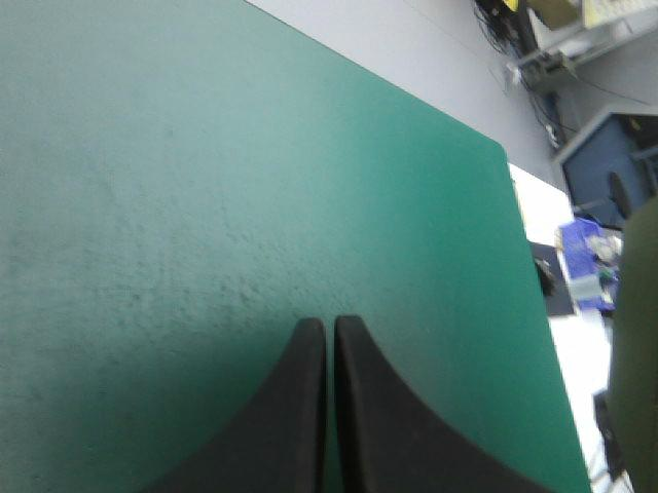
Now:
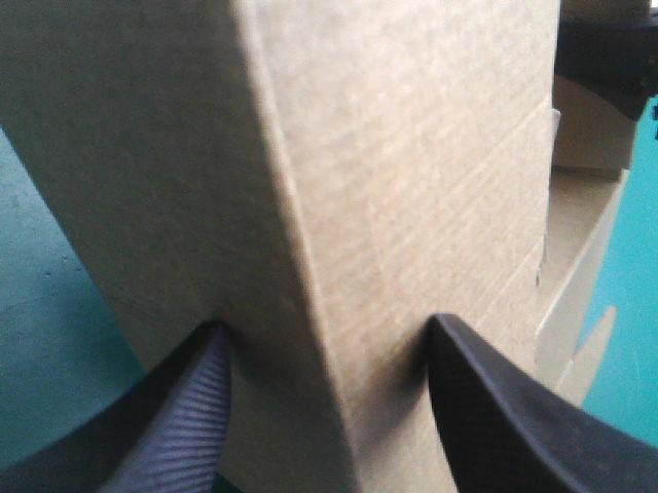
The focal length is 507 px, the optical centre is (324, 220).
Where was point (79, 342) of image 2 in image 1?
out of view
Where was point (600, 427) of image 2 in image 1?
on the gripper
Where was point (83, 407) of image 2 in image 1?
out of view
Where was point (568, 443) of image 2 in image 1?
on the gripper
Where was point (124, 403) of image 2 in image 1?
on the gripper
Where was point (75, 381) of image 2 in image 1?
out of view
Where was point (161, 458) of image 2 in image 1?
on the gripper
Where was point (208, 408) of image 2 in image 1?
on the gripper
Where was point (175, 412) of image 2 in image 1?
on the gripper
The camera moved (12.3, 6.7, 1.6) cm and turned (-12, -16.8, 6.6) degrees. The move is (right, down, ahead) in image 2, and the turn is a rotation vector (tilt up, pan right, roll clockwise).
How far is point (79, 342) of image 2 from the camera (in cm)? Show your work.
Match in image 1: out of view, so can't triangulate
Depth by eye ≈ 31.9 cm
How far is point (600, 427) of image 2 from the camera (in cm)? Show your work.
Match in image 1: it moves with the camera, so can't triangulate
Depth by eye ≈ 7.2 cm
